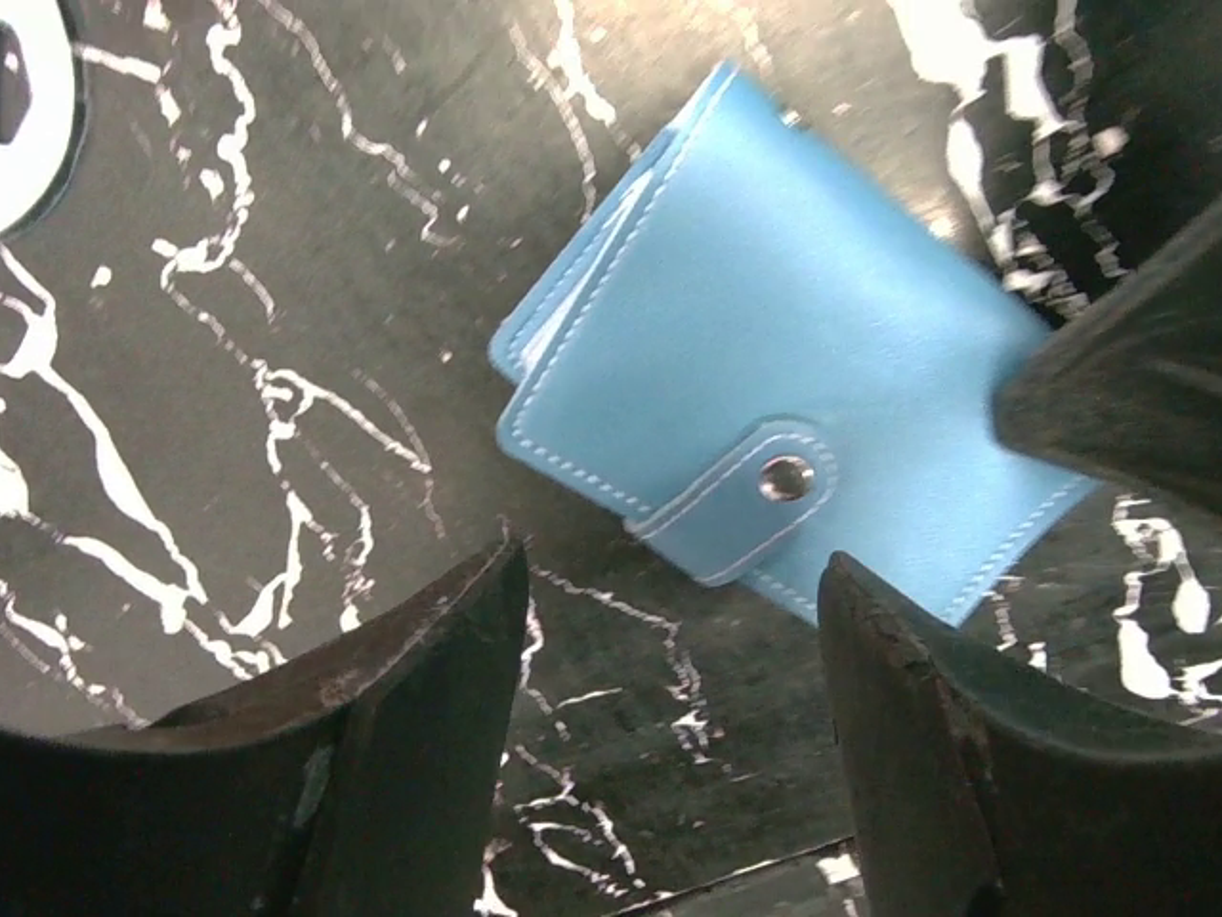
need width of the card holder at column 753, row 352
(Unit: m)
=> 0.108m
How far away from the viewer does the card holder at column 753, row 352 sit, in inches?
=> 6.0in
